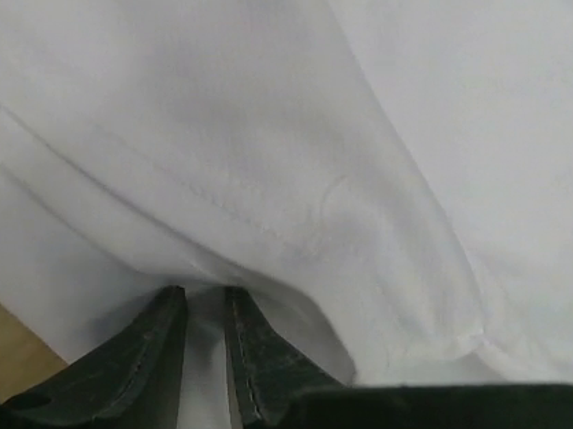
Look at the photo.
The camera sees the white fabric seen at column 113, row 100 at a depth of 0.136 m.
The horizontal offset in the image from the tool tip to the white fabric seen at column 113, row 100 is 0.022 m to the left.
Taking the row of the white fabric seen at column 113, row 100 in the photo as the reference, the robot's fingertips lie below it.
